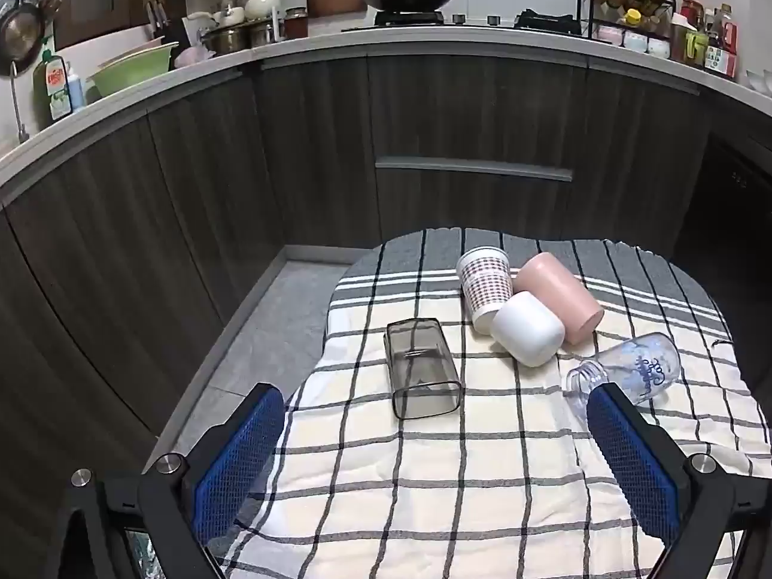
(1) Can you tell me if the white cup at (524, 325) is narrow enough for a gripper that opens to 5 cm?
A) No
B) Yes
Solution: A
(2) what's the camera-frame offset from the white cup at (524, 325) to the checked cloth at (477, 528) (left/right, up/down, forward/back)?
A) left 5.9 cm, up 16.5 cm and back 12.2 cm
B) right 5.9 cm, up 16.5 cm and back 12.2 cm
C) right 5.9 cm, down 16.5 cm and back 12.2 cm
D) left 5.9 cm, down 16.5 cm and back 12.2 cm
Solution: D
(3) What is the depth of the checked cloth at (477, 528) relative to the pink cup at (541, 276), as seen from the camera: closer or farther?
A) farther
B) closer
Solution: B
